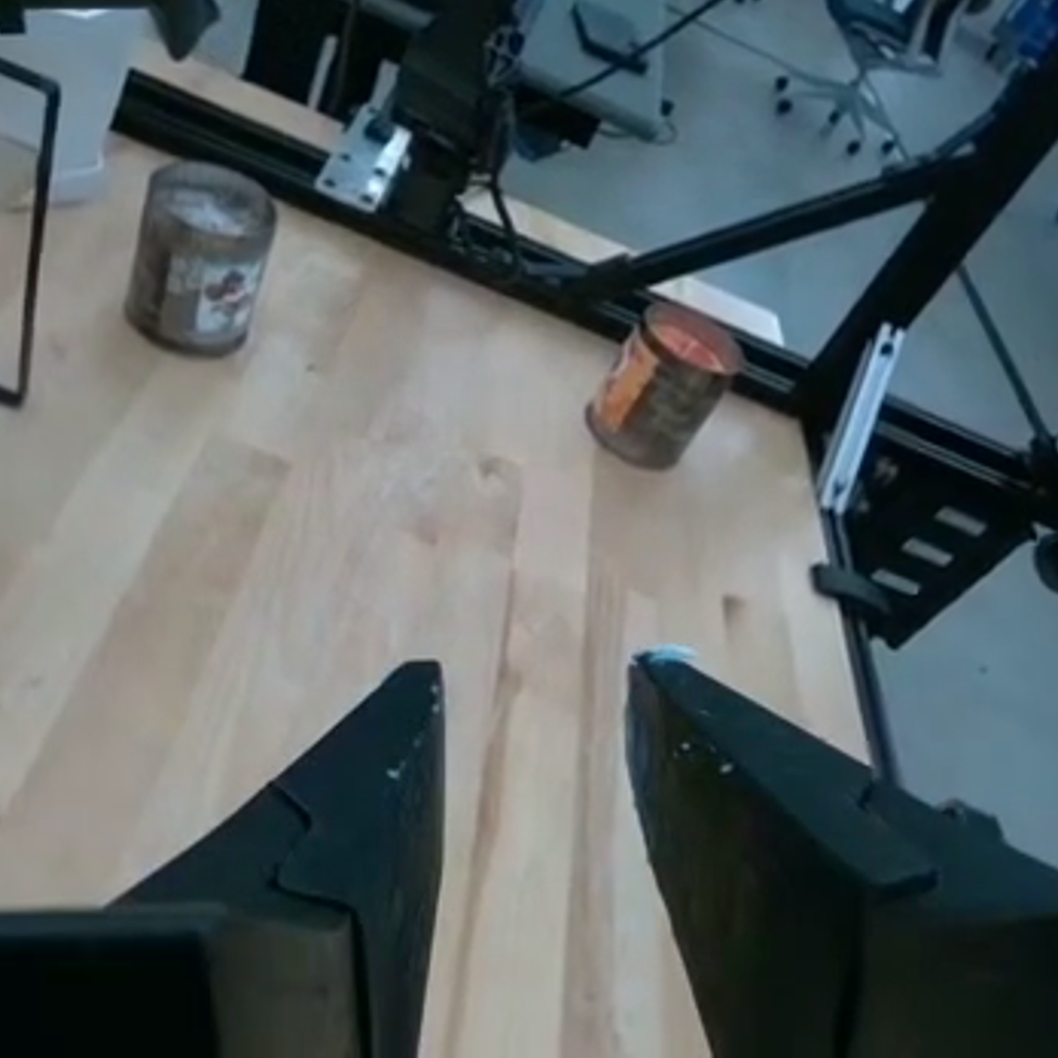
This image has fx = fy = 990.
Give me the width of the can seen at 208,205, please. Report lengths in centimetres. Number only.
7.2

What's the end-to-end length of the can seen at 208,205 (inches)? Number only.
4.3

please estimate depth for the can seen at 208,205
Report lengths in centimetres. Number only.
55.9

